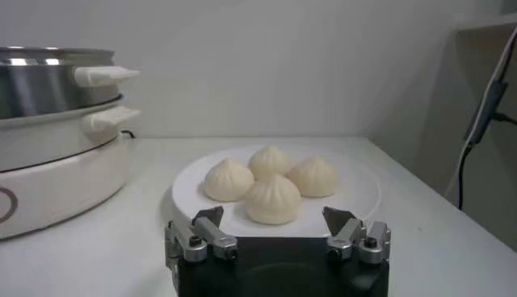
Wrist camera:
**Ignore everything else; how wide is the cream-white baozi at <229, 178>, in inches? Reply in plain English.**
The real-world width of the cream-white baozi at <229, 178> is close to 3 in.

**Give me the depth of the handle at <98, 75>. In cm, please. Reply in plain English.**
From where the picture was taken, the handle at <98, 75> is about 32 cm away.

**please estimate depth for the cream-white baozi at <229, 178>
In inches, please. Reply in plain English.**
The distance from the camera to the cream-white baozi at <229, 178> is 15 in.

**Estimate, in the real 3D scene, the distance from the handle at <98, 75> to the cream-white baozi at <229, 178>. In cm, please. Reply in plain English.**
The segment joining the handle at <98, 75> and the cream-white baozi at <229, 178> has a length of 21 cm.

